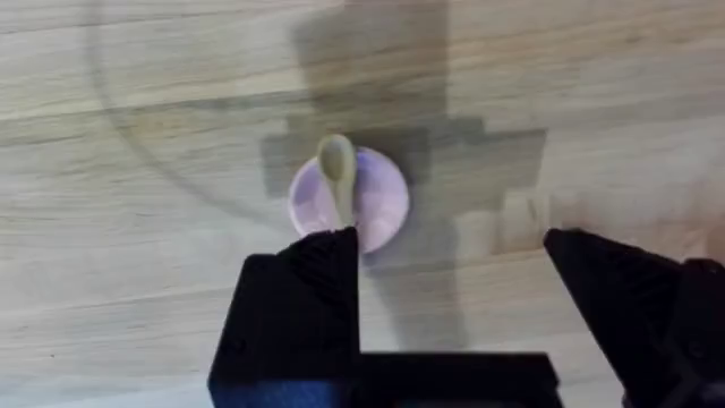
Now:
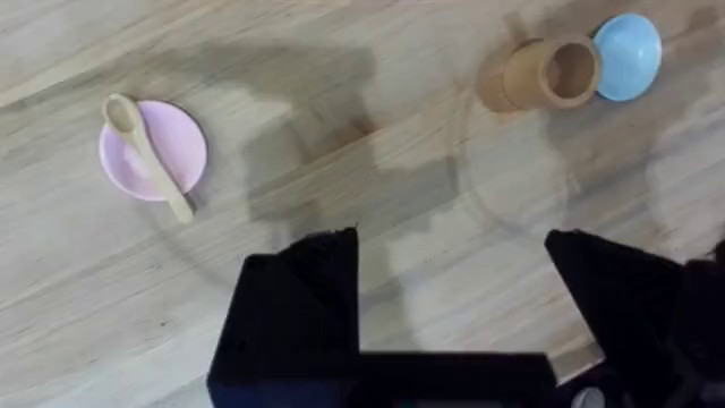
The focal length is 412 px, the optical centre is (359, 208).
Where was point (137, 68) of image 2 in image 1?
[368, 103]
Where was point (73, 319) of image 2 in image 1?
[192, 331]
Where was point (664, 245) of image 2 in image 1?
out of view
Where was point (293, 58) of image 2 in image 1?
[543, 144]
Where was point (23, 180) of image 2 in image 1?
[193, 186]
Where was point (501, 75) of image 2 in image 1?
out of view
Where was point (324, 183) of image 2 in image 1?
[503, 278]
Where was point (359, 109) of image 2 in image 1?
[580, 217]
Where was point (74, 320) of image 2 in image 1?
[193, 332]
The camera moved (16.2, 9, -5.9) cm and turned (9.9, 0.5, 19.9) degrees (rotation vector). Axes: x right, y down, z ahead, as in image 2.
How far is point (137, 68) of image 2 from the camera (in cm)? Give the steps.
Match in image 1: (368, 103)
Lens distortion: small
Corrected for the turn = (368, 103) rotated by (-9.9, -0.5, -19.9) degrees = (341, 179)
Shift in x = 341 − 137 = 204 px
Pixels from centre = 341 − 359 = -18 px
Depth = (focal length × move right − pixels from centre × move ahead) / shift = (412 × 16.2 − (-18) × (-5.9)) / 204 = (6674.4 − 106.2) / 204 = 6568.2 / 204 = 32.2 cm
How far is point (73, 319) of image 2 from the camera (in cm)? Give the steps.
Match in image 1: (192, 331)
Lens distortion: small
Corrected for the turn = (192, 331) rotated by (-9.9, -0.5, -19.9) degrees = (243, 469)
Shift in x = 243 − 73 = 170 px
Pixels from centre = 243 − 359 = -116 px
Depth = (focal length × move right − pixels from centre × move ahead) / shift = (412 × 16.2 − (-116) × (-5.9)) / 170 = (6674.4 − 684.4) / 170 = 5990 / 170 = 35.2 cm
